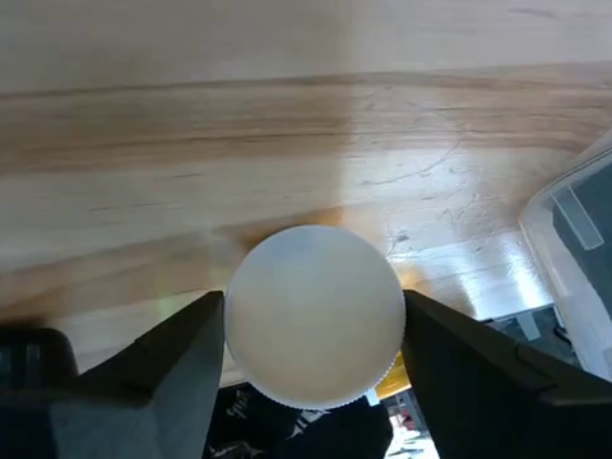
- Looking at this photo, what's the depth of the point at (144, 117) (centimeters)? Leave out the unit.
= 6.5
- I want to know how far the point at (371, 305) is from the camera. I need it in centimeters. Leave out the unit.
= 9.5
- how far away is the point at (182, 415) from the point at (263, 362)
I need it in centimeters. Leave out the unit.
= 2.6
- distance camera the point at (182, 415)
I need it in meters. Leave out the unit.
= 0.069
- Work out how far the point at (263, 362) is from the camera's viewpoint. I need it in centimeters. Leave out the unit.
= 9.2
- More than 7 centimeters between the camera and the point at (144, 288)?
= Yes.
